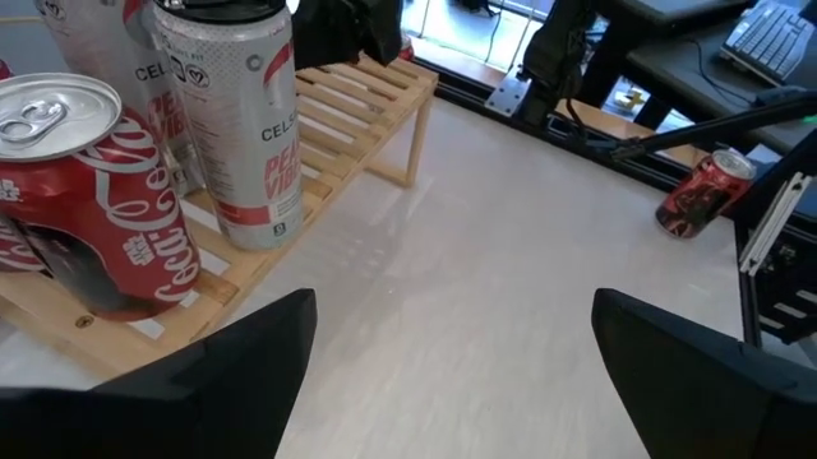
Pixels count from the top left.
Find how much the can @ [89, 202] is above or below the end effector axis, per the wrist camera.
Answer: up: 12 mm
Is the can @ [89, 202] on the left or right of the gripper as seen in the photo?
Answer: left
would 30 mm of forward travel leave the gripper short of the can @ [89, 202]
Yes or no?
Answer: yes
